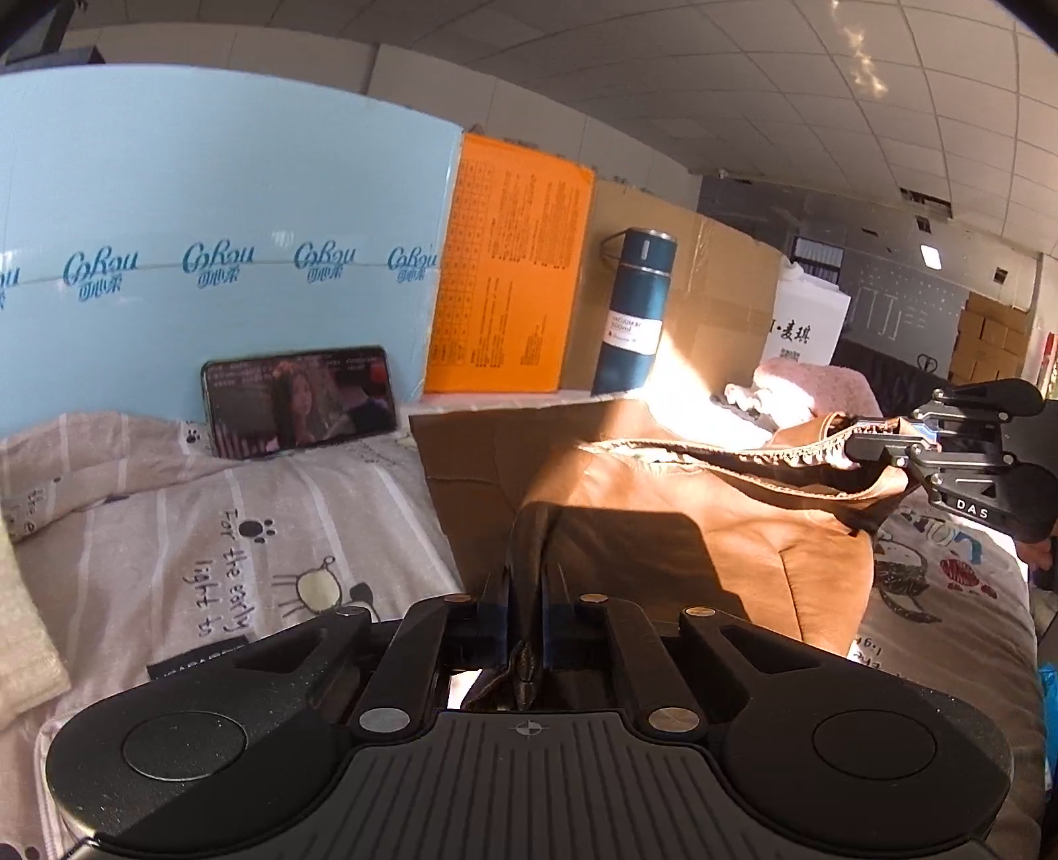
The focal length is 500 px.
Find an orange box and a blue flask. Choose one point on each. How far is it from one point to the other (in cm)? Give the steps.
Orange box: at (520, 204), depth ≈ 50.4 cm
Blue flask: at (648, 252), depth ≈ 53.0 cm
Difference in the image plane ≈ 15.5 cm
Depth difference = 53.0 − 50.4 = 2.6 cm
Total distance = √(difference in the image plane² + depth difference²) = √(15.5² + 2.6²) = 15.7 cm
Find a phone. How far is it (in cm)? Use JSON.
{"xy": [266, 404], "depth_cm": 32.5}
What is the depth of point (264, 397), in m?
0.325
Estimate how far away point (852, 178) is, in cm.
362.2
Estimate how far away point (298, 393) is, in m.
0.347
